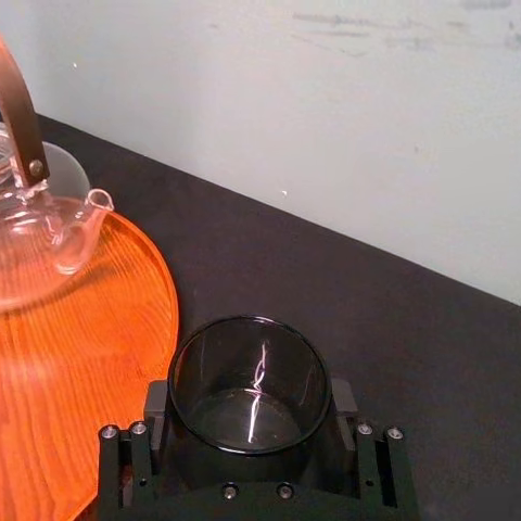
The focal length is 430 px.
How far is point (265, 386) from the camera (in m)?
0.21
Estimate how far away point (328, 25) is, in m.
0.31
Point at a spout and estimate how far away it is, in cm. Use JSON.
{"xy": [80, 236], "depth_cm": 26.9}
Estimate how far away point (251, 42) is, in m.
0.35
